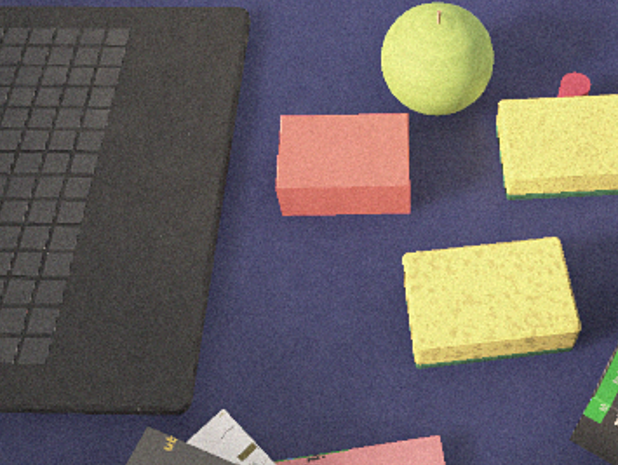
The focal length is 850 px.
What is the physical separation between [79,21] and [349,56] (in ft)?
0.675

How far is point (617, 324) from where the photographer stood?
1.642 feet

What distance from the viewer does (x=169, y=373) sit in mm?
504

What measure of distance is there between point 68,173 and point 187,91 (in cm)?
9.8

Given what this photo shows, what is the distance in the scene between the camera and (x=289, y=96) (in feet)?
2.013

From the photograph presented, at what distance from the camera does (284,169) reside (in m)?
0.539

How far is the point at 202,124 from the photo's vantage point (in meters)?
0.593

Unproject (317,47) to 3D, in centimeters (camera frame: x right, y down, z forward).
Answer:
(0.6, -13.9, 63.4)

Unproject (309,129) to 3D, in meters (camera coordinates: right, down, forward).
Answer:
(0.000, -0.067, 0.553)

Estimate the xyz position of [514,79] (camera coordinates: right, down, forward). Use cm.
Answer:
(14.9, -11.2, 60.1)

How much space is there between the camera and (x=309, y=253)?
548 millimetres

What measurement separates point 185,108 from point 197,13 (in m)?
0.092

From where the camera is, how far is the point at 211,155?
579 millimetres

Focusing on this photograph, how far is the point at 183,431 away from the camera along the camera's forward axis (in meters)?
0.499

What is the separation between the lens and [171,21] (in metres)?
0.645
